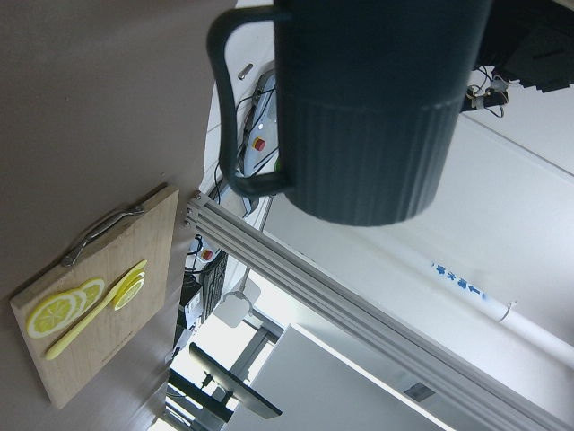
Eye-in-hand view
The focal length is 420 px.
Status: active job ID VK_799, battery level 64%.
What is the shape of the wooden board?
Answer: The wooden board is rectangular.
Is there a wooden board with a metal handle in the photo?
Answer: Yes, there is.
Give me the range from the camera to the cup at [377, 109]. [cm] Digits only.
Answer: 14.6
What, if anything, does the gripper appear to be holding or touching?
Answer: Nothing clearly visible
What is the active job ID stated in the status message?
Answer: VK_799
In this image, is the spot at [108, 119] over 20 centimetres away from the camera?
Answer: Yep.
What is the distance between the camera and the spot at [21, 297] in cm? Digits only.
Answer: 41.6
